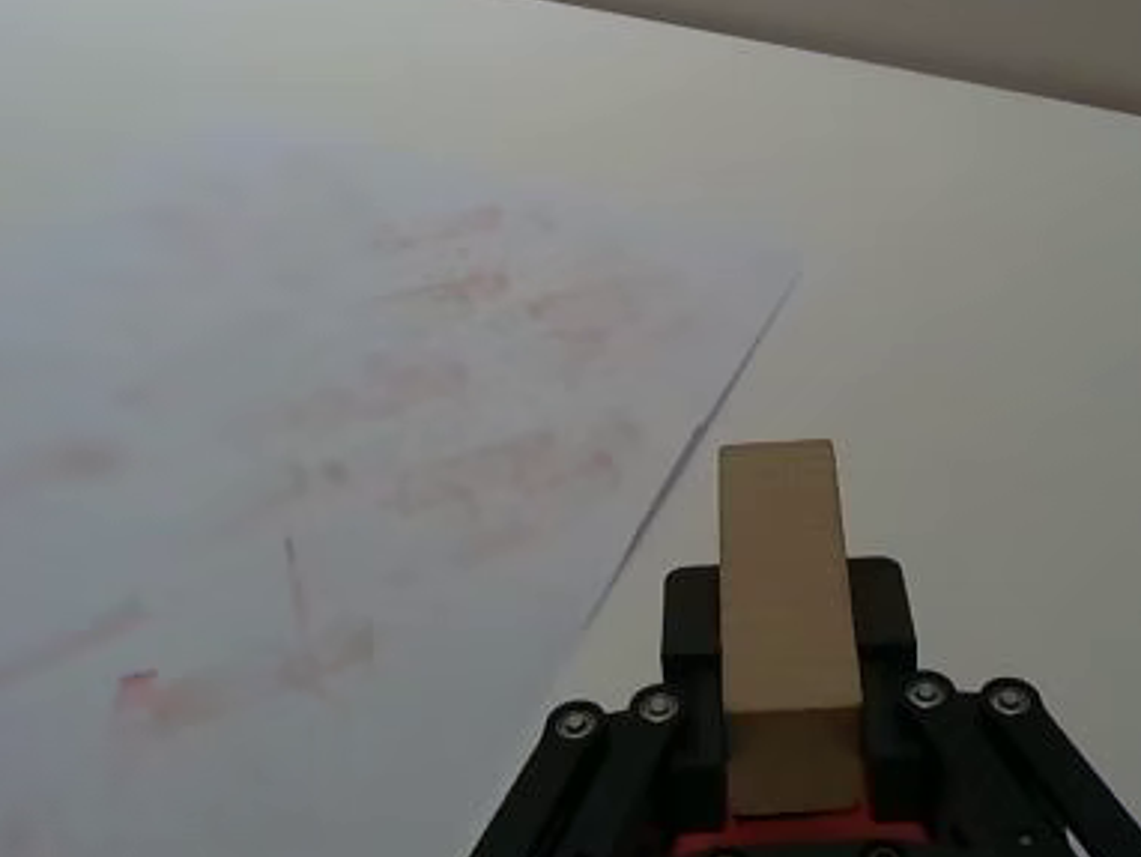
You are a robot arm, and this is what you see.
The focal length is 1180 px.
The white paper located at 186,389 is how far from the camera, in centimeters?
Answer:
The estimated depth of the white paper located at 186,389 from the camera is 29.5 centimeters.
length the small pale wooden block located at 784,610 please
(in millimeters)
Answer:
The estimated length of the small pale wooden block located at 784,610 is 53 millimeters.
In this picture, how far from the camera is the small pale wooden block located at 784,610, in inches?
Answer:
The camera sees the small pale wooden block located at 784,610 at a depth of 6.3 inches.
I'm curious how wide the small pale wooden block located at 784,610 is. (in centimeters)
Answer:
To fit around the small pale wooden block located at 784,610, the fingers should spread 1.8 centimeters.
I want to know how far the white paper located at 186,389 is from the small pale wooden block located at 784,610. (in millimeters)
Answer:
The white paper located at 186,389 and the small pale wooden block located at 784,610 sit about 201 millimeters from each other.
